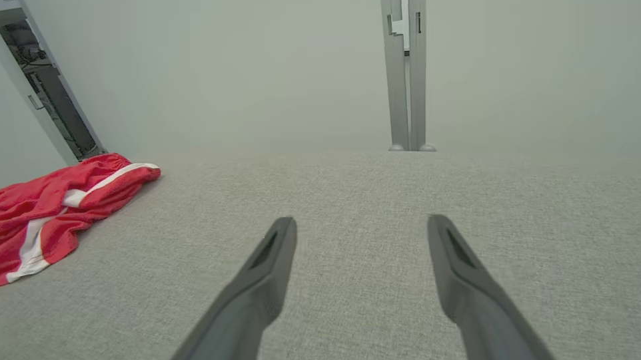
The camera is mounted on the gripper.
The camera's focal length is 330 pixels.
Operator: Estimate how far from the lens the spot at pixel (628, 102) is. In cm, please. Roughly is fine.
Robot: 53
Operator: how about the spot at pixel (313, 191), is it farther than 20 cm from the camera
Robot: yes
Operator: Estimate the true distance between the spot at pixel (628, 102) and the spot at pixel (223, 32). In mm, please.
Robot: 817
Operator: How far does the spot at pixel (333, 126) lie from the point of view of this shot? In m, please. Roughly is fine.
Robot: 0.78
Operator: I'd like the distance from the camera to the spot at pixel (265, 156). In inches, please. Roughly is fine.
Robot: 19
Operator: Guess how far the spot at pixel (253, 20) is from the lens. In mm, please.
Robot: 727
